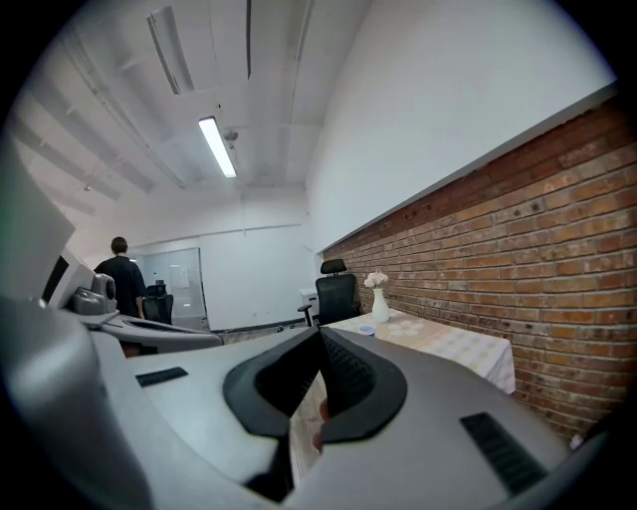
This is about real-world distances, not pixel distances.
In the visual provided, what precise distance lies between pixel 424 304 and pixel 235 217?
11.524 ft

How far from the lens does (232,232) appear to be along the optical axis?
2.94 metres

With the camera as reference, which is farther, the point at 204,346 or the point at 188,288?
the point at 188,288

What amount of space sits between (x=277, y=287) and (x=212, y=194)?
8.580 feet

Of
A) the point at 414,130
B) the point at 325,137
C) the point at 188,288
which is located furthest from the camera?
the point at 188,288

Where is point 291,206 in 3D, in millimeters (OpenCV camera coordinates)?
(-669, -1069, 3294)

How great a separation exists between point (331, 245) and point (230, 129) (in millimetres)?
2219

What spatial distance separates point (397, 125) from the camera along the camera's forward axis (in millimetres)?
677

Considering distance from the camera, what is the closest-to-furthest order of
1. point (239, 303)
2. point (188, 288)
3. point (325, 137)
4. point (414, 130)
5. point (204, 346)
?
point (204, 346) → point (414, 130) → point (325, 137) → point (239, 303) → point (188, 288)

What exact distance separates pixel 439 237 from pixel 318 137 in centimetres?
228.2

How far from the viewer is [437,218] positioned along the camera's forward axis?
0.72 m

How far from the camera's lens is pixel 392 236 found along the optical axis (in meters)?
1.12

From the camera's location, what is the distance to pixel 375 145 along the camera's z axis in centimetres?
91.4

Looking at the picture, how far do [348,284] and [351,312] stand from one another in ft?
1.08

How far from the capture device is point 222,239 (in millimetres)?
2872

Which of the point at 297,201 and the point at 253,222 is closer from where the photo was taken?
the point at 253,222

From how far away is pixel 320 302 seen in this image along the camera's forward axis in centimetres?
184.6

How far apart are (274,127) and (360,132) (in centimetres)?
160.1

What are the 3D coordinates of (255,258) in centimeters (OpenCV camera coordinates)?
(-136.0, 10.0, 298.2)

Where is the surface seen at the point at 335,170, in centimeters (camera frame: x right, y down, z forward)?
(18.1, -97.7, 163.3)

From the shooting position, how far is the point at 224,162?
1943 mm

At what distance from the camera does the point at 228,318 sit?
270.7cm

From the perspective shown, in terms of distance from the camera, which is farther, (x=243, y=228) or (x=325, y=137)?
(x=243, y=228)
